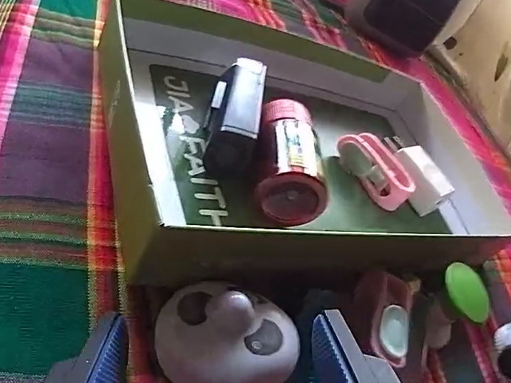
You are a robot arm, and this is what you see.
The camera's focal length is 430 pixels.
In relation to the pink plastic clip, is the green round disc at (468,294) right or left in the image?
right

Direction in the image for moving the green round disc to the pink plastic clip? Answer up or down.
up

